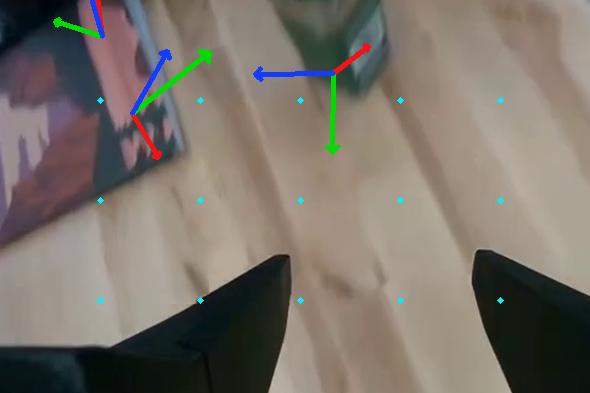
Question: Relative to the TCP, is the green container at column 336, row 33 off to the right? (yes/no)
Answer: no

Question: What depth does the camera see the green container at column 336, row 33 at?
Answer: 7.8 inches

